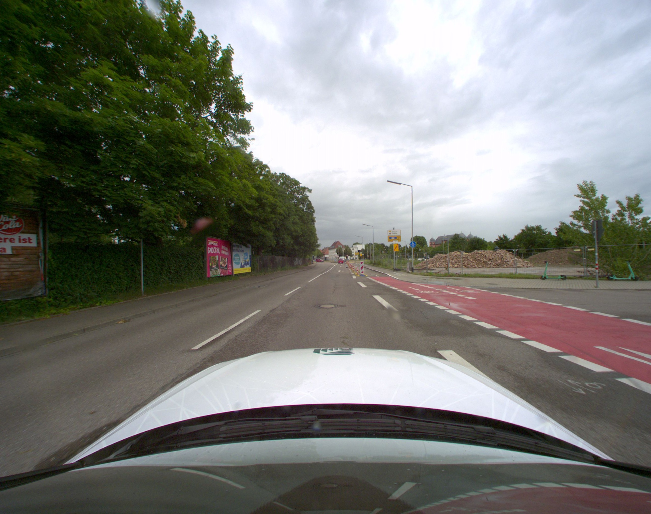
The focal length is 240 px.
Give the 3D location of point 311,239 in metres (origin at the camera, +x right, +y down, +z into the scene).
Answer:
(-2.85, -2.42, 37.81)

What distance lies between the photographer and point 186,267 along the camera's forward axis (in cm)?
1357

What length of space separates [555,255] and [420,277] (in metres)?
37.3

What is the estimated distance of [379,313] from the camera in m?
6.52

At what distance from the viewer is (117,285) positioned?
922 centimetres

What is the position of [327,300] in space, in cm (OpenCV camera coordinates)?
(-8, 155, 852)

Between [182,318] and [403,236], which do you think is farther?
[403,236]

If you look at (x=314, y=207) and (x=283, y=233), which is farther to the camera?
(x=314, y=207)

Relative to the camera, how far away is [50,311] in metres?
6.74

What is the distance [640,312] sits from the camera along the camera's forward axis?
20.2 feet

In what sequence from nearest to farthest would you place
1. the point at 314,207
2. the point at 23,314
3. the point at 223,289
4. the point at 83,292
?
1. the point at 23,314
2. the point at 83,292
3. the point at 223,289
4. the point at 314,207

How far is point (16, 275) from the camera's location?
6.54m

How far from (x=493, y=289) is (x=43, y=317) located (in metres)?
15.8

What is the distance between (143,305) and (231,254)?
36.5 ft

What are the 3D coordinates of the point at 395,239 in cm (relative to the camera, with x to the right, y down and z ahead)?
(766, -181, 2851)

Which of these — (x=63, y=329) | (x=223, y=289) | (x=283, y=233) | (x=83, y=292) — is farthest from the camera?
(x=283, y=233)

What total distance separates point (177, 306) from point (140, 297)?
252 cm

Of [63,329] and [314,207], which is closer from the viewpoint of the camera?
[63,329]

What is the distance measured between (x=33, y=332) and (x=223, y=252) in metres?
12.9

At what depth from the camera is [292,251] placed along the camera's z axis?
37.2 metres

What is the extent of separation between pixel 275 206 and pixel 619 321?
61.6ft

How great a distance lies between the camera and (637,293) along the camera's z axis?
9135mm

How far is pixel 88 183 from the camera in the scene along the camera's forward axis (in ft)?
22.5
